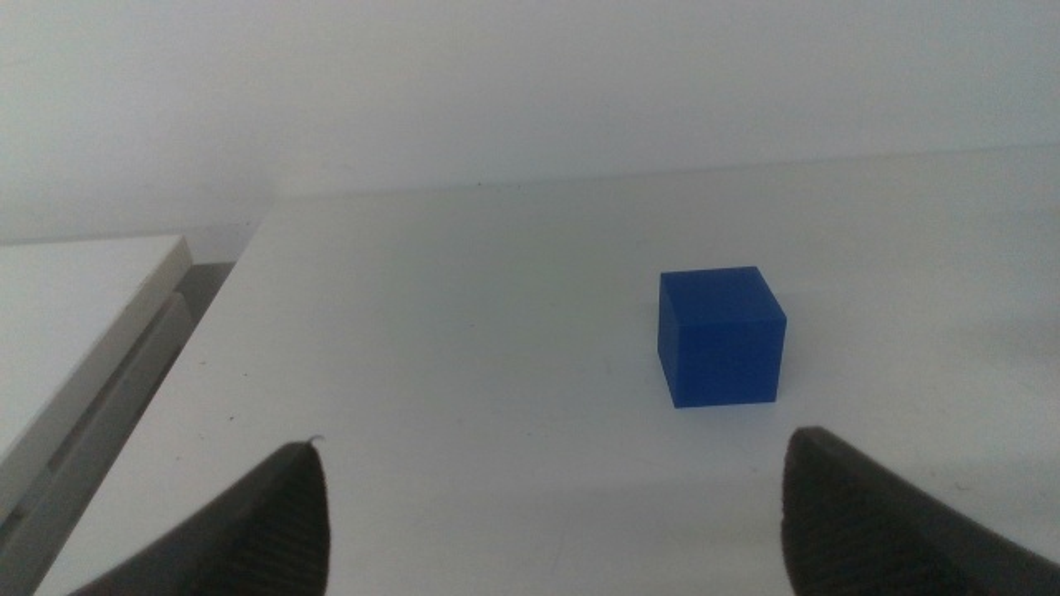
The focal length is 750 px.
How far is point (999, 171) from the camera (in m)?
0.58
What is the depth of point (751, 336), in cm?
35.0
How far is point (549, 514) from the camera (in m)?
0.32
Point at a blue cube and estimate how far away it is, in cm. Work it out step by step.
Location: (722, 322)
Edges: (718, 270), (726, 402)
Apparent size = sqrt((726 - 718)^2 + (402 - 270)^2) = 132 px
Real size: about 6.7 cm
Distance from the camera = focal length * real size / apparent size = 750 * 6.7 / 132 = 38.1 cm
